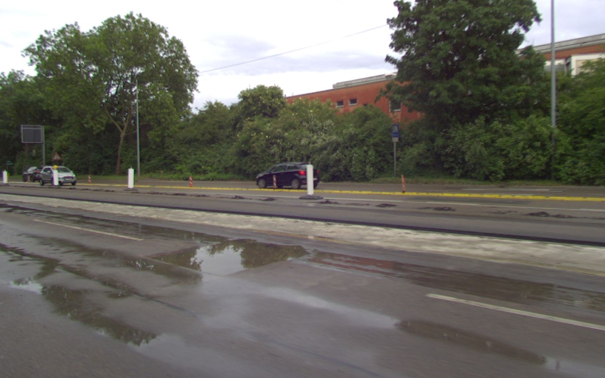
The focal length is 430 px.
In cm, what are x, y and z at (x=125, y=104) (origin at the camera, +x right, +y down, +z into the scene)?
(-2090, -969, 5006)

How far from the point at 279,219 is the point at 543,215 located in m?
6.20

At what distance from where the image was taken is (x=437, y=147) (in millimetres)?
23896

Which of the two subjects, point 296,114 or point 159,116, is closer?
point 296,114

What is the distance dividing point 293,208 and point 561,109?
1495 cm

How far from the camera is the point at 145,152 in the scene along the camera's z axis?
46212mm

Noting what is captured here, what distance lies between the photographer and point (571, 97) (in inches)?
853

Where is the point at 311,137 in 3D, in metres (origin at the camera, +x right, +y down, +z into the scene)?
(0.61, -3.61, 31.20)

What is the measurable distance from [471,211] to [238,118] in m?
30.7

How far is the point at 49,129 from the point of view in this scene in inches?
2511

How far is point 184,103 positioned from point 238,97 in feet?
41.6

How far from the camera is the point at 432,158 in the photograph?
2452 centimetres

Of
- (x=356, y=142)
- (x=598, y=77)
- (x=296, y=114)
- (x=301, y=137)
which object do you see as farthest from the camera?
(x=296, y=114)

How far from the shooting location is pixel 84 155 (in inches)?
2145

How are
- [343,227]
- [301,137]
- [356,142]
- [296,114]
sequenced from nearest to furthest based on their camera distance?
[343,227] < [356,142] < [301,137] < [296,114]

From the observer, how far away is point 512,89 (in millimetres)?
21288

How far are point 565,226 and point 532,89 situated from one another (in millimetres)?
15268

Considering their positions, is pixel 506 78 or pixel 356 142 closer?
pixel 506 78

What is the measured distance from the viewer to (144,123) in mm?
45629

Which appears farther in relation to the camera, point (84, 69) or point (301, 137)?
point (84, 69)

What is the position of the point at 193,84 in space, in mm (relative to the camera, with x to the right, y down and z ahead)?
(-12654, -11691, 49108)

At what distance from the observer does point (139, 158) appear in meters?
44.2

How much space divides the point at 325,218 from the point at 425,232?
109 inches
